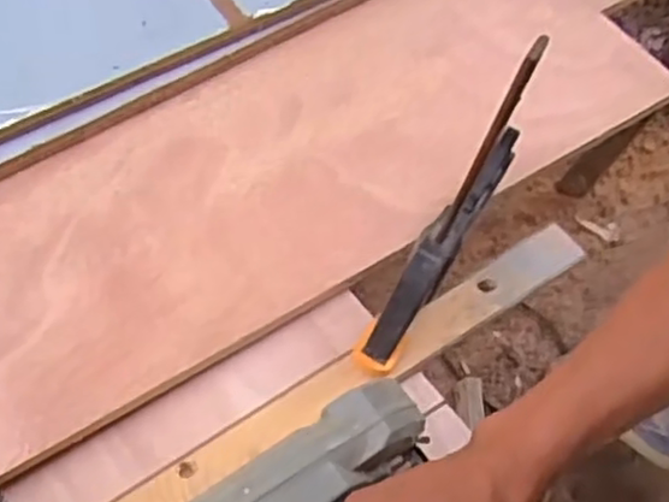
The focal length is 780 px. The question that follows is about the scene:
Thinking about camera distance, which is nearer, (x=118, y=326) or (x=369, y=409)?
(x=369, y=409)

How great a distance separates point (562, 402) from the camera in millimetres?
393

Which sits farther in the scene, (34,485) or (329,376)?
(329,376)

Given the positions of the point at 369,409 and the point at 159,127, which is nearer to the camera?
the point at 369,409

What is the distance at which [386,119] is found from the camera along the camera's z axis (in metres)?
0.709

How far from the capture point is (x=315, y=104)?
2.325ft

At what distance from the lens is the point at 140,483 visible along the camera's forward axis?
1.732 feet

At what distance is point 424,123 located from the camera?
710 mm

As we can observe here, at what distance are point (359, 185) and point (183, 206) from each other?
0.490 feet

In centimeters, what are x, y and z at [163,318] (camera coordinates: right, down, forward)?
(-13.0, 5.1, 57.5)

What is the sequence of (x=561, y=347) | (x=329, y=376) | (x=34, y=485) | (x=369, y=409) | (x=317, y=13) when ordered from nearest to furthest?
(x=369, y=409) → (x=34, y=485) → (x=329, y=376) → (x=317, y=13) → (x=561, y=347)

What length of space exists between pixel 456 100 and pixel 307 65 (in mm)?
134

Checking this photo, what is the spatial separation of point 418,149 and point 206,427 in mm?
304

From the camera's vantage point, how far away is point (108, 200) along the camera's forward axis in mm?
624

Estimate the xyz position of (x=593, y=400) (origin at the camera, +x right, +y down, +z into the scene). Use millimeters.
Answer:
(122, 73, 389)

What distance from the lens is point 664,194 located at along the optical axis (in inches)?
59.11

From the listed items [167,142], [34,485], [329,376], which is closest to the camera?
[34,485]

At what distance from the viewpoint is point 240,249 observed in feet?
2.033

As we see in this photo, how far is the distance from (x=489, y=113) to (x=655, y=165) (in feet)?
3.012

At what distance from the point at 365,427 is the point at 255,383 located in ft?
0.530

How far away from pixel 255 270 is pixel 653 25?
1.258m

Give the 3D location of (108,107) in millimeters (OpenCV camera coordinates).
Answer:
(-189, -119, 646)

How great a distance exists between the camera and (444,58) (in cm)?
75.4
